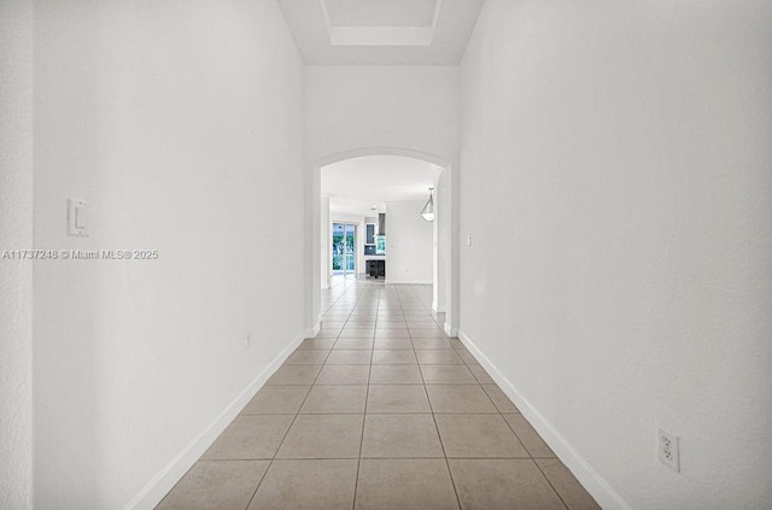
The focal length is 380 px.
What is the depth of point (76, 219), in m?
1.171
